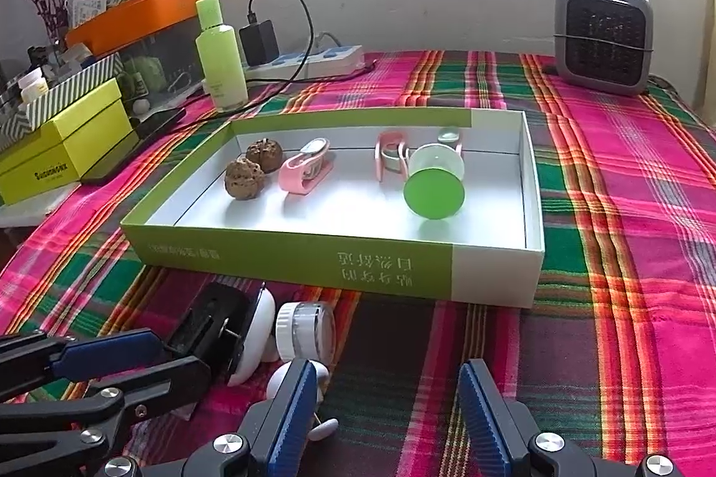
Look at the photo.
Jaw opening for the green disc (centimetres)? Round it. Format: JSON
Answer:
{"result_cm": 3}
Which is the more distant of the phone and the green disc? Format: JSON
Answer:
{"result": "phone"}
the depth at the grey heater (centimetres)? Round it. Format: JSON
Answer:
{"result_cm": 31}
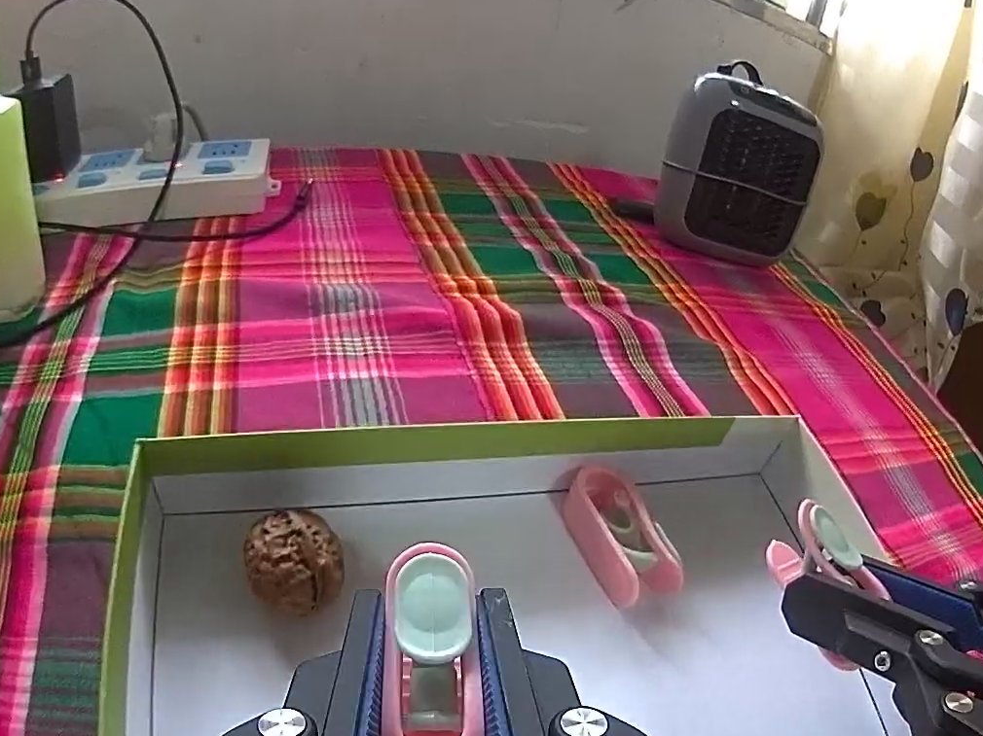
Jaw opening for the walnut (centimetres)? Round it. Format: JSON
Answer:
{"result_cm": 3}
Which is the more distant of the pink clip @ (625,547) and the walnut? Format: JSON
Answer:
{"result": "pink clip"}
